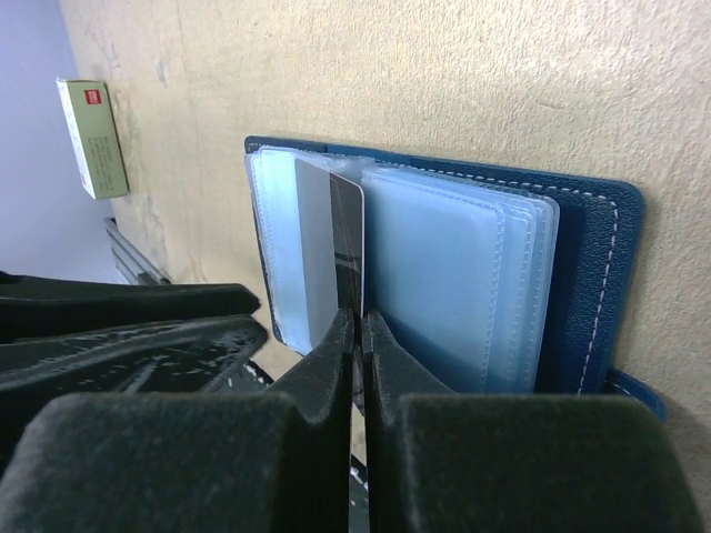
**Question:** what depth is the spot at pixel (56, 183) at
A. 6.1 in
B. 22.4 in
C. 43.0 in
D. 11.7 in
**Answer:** B. 22.4 in

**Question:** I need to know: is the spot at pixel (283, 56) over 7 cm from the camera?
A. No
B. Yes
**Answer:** B. Yes

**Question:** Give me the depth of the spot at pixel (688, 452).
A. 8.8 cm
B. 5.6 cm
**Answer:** A. 8.8 cm

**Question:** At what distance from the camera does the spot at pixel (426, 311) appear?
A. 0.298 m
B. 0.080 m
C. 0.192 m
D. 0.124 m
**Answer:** D. 0.124 m

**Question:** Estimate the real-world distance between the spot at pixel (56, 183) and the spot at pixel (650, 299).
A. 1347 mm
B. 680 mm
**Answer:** B. 680 mm

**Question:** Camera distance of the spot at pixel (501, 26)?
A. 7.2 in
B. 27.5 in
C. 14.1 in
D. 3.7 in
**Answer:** D. 3.7 in

